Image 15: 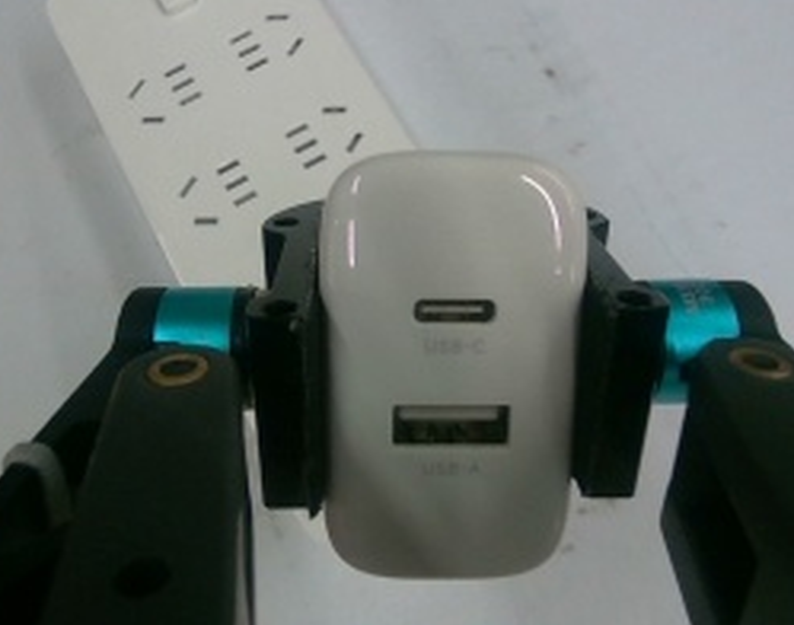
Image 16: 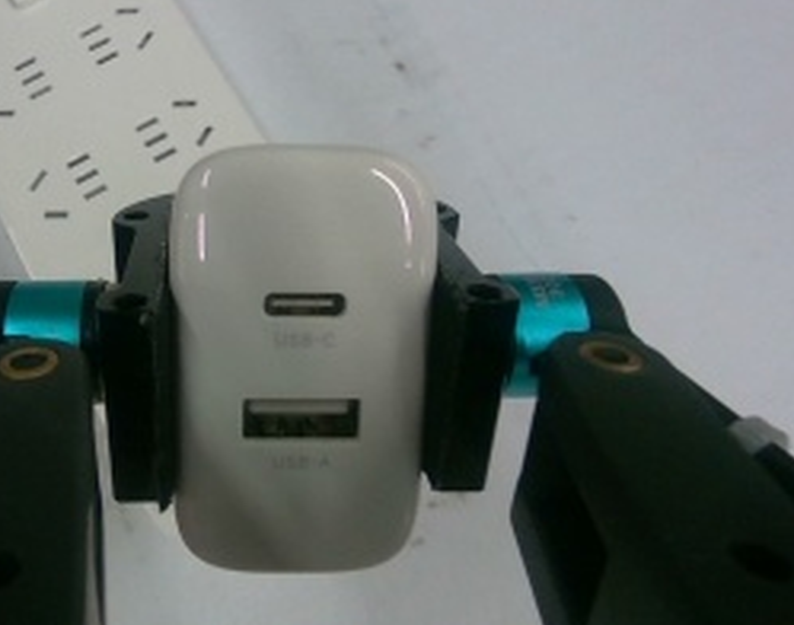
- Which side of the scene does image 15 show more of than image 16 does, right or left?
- Left
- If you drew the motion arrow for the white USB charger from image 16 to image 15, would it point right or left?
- Right
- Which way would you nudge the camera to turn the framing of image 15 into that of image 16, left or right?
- Right
